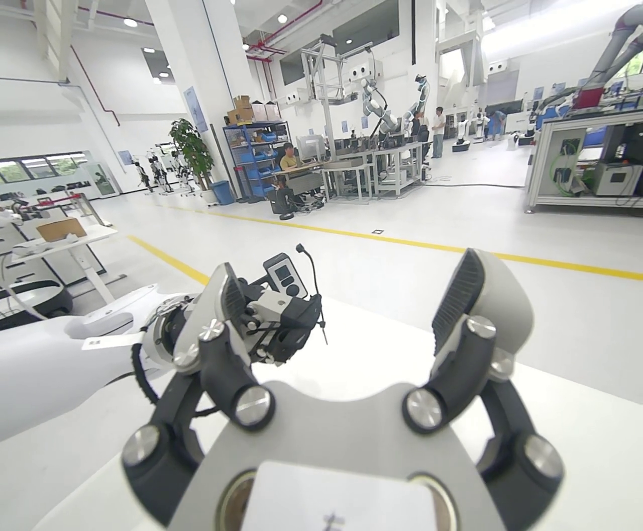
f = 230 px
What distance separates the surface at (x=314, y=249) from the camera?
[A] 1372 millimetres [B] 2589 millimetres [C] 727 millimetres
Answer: [B] 2589 millimetres
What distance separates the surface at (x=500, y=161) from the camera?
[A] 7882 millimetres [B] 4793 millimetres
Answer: [B] 4793 millimetres
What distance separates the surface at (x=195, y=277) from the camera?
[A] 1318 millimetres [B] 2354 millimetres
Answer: [B] 2354 millimetres
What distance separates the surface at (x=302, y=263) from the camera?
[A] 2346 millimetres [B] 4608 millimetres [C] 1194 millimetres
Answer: [A] 2346 millimetres
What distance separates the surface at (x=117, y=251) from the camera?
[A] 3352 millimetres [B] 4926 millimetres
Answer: [A] 3352 millimetres
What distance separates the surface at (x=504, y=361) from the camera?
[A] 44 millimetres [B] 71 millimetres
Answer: [B] 71 millimetres
